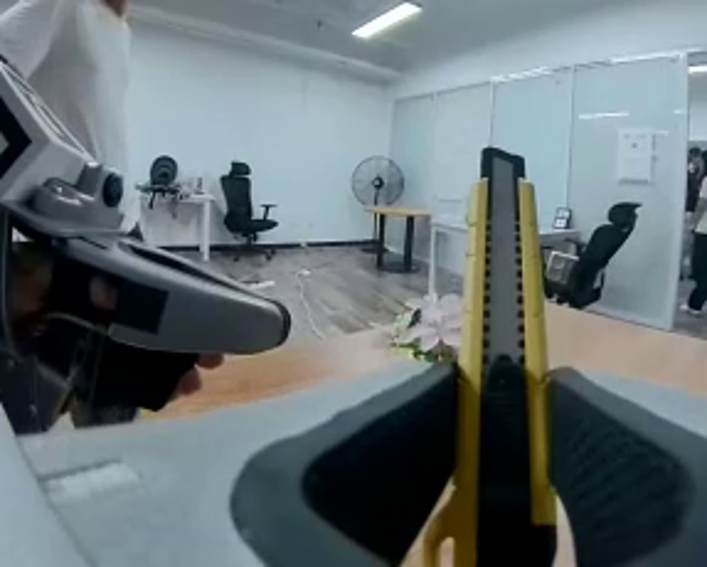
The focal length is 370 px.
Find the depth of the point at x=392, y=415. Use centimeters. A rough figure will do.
9 cm.

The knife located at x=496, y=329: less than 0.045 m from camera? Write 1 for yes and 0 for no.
0

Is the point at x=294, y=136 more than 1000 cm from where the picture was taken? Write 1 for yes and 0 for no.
0

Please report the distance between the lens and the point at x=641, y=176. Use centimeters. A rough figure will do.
240 cm.

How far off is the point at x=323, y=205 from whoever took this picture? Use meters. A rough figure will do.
5.65 m.

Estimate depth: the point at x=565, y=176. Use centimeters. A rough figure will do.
306 cm.

